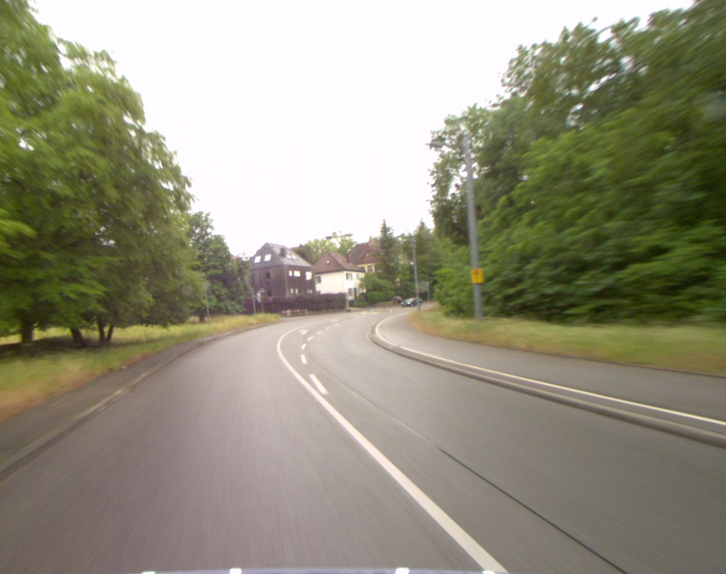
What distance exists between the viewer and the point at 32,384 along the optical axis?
310 inches

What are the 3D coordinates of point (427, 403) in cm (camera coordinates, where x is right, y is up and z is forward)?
(102, -212, 936)

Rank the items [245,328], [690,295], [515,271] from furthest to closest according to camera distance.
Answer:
[245,328] > [515,271] > [690,295]

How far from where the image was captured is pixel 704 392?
375 inches

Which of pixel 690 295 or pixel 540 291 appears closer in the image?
pixel 690 295

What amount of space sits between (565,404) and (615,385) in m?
2.02

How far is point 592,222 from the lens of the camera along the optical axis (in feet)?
69.9

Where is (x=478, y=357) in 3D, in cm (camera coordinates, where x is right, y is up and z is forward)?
(324, -218, 1631)

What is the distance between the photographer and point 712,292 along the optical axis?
1662 centimetres

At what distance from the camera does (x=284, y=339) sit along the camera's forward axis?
1097 inches

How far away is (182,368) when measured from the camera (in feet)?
47.9

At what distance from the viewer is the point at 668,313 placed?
1920 centimetres

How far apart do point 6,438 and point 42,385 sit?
9.34 ft

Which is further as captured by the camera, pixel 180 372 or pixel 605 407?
pixel 180 372

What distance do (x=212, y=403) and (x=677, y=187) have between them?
57.4 feet

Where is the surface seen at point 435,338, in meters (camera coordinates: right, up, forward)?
(3.01, -2.44, 24.53)

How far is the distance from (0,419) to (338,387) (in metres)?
6.82

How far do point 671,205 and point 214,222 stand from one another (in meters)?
47.2

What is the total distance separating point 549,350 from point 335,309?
63954 millimetres

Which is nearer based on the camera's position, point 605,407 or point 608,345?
point 605,407

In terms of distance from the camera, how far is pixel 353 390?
35.2 ft

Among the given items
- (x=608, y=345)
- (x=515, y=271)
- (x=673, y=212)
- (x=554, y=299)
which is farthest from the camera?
(x=515, y=271)

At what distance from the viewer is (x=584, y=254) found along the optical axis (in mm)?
21025
